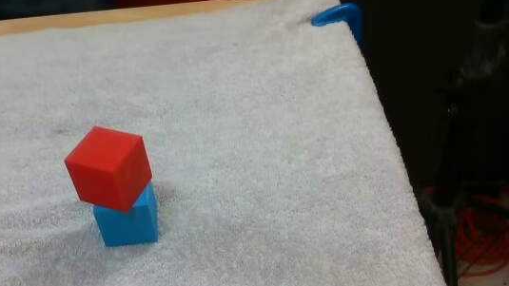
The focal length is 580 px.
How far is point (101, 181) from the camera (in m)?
0.387
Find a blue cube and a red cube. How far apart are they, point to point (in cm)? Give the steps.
Blue cube: pixel (133, 227), depth ≈ 42.1 cm
Red cube: pixel (107, 165), depth ≈ 38.1 cm
Difference in the image plane ≈ 4.3 cm
Depth difference = 42.1 - 38.1 = 4.0 cm
Straight-line distance = sqrt(difference in the image plane^2 + depth difference^2) = sqrt(4.3^2 + 4.0^2) = 5.9 cm
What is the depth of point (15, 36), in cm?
67.0
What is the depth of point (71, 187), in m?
0.483
